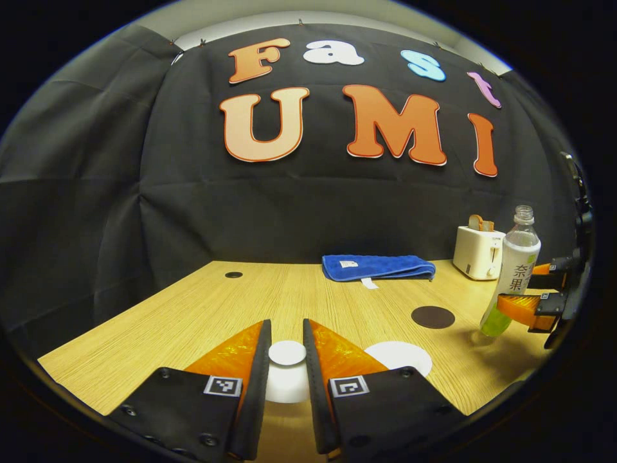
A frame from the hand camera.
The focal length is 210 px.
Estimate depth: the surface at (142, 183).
It's about 19.6in away.
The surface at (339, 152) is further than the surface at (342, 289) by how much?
Roughly 3.3in farther from the camera.
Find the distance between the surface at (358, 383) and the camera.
It's roughly 2.4in from the lens.
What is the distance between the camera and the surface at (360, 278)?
Its depth is about 22.8in.
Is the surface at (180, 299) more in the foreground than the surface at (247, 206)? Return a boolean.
true
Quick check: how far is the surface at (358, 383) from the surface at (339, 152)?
About 25.8in.
